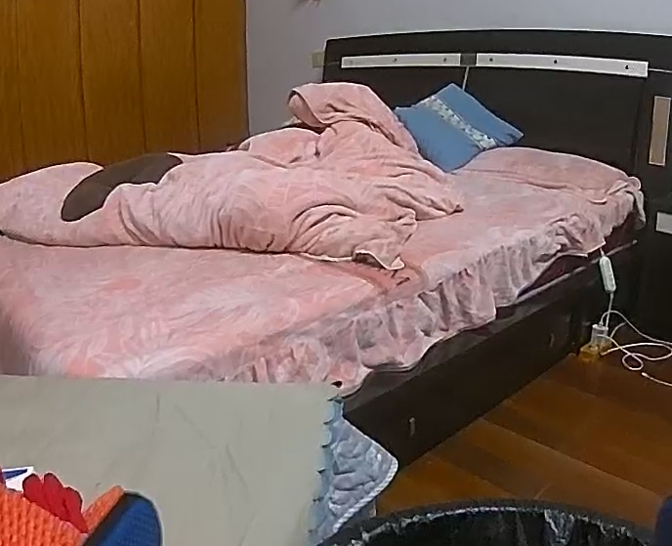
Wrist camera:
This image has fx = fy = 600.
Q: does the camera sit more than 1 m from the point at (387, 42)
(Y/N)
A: Y.
